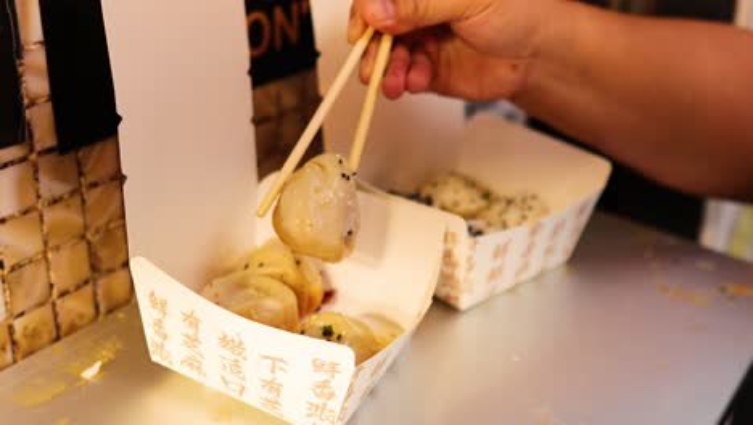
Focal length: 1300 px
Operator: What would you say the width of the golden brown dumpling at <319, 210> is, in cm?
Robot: roughly 4.5 centimeters
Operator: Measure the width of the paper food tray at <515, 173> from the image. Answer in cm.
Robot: roughly 11.8 centimeters
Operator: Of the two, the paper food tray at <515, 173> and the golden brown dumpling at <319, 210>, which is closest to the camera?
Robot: the golden brown dumpling
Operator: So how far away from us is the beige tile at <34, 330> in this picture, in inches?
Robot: roughly 28.8 inches
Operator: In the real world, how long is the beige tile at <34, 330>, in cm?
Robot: roughly 3.3 centimeters
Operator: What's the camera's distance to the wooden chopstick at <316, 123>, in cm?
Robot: roughly 74.0 centimeters
